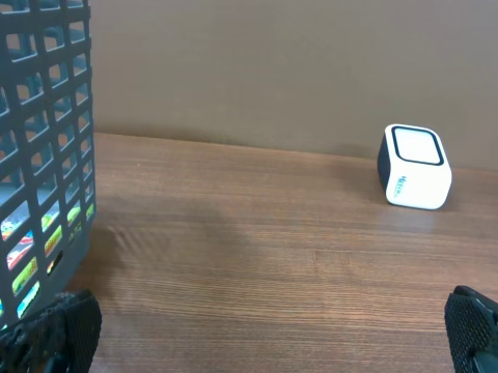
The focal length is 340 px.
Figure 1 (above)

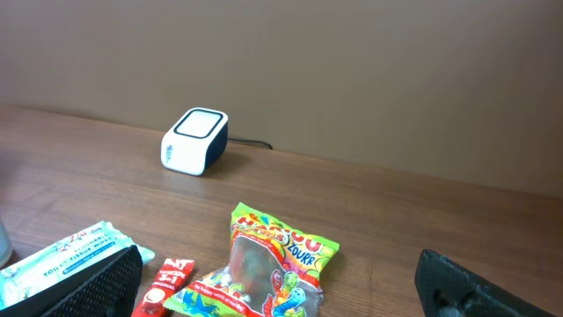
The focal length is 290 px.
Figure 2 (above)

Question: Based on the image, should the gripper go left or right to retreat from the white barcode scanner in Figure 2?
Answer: Right.

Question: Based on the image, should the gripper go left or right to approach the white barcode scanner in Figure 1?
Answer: Right.

